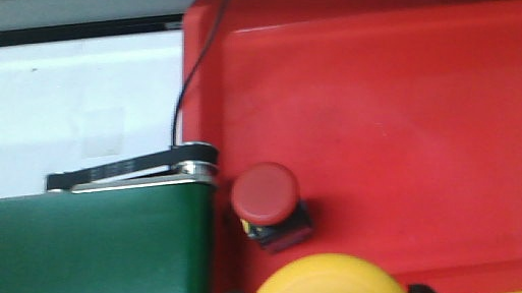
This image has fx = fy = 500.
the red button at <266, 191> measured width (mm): 38
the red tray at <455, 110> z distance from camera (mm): 379
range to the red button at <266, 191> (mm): 282
